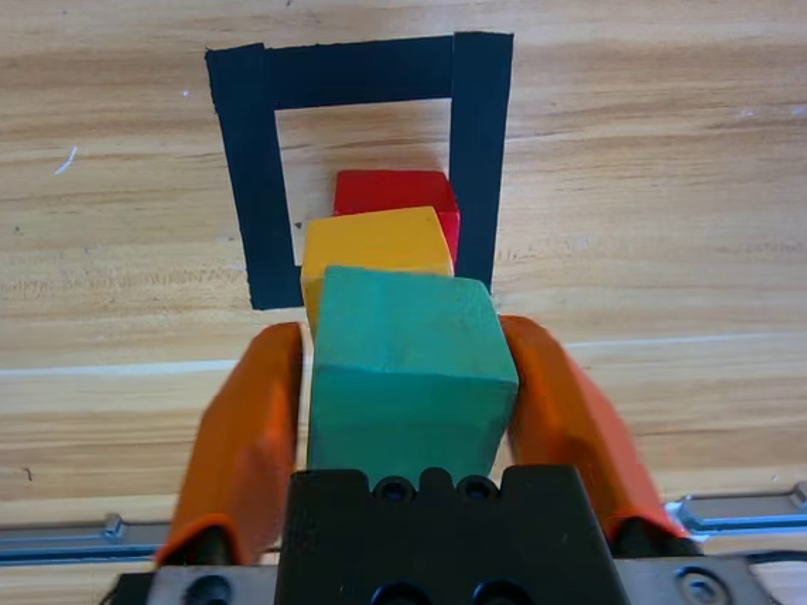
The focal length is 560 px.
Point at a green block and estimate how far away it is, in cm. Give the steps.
Position in the image: (413, 379)
Opposite edges: (313, 372), (517, 390)
Span in pixels = √((517 - 313)² + (390 - 372)²) = 205 px
Actual span ≈ 4.0 cm
Distance = focal length × actual span / span in pixels = 560 × 4.0 / 205 = 10.9 cm
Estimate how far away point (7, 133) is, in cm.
19.8
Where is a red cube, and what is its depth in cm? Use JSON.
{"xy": [362, 191], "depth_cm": 19.2}
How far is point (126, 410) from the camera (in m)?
0.27
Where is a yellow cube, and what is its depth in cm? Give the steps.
Position in the image: (400, 241)
Opposite edges: (301, 282), (442, 233)
Span in pixels = √((442 - 301)² + (282 - 233)²) = 149 px
Actual span ≈ 4.1 cm
Distance = focal length × actual span / span in pixels = 560 × 4.1 / 149 = 15.4 cm
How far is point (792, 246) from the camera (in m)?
0.23
